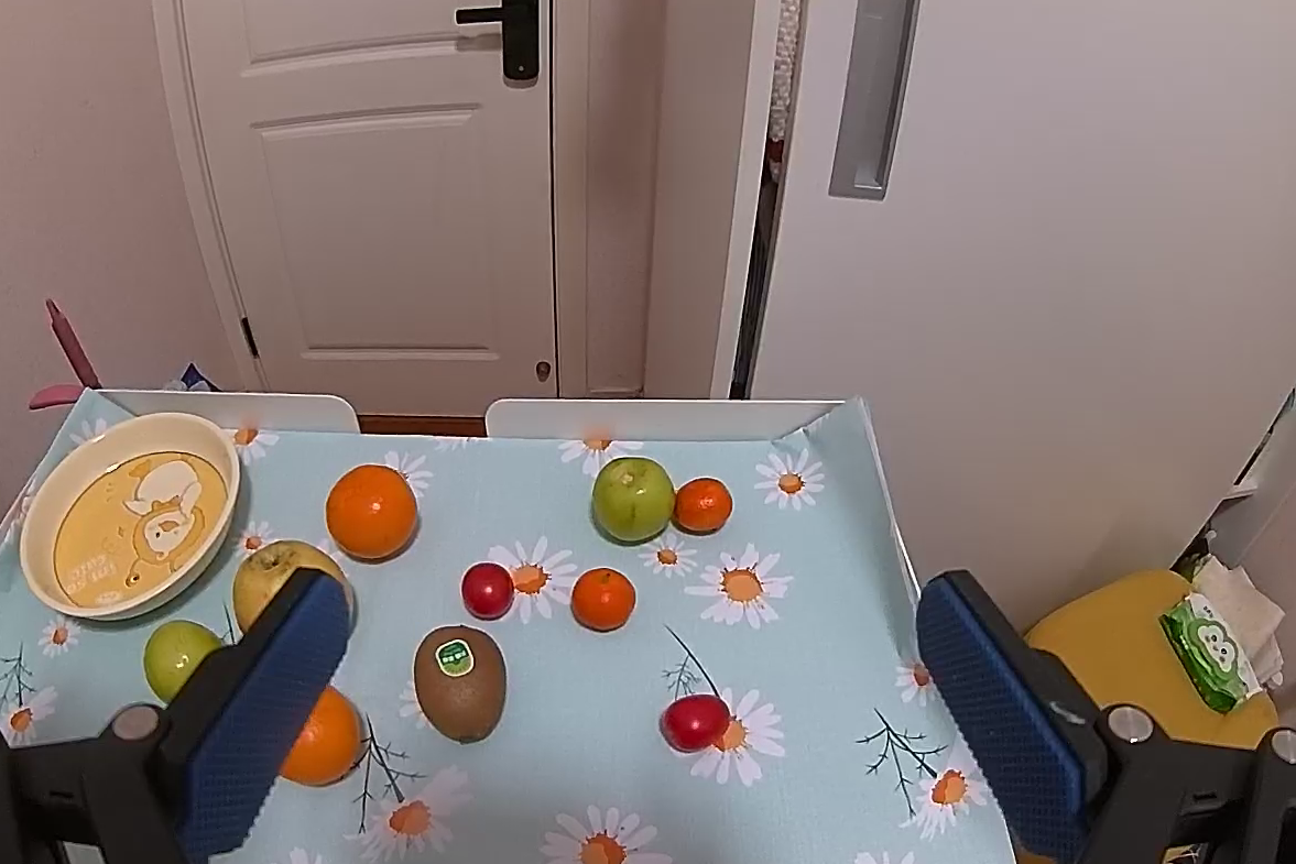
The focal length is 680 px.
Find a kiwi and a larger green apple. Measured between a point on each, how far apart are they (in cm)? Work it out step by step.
Kiwi: pixel (458, 666), depth ≈ 31.7 cm
Larger green apple: pixel (635, 492), depth ≈ 41.2 cm
Difference across the image ≈ 12.0 cm
Depth difference = 41.2 − 31.7 = 9.5 cm
Total distance = √(difference across the image² + depth difference²) = √(12.0² + 9.5²) = 15.3 cm
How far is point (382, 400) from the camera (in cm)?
159.6
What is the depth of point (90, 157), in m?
0.862
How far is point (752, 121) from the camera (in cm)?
43.4
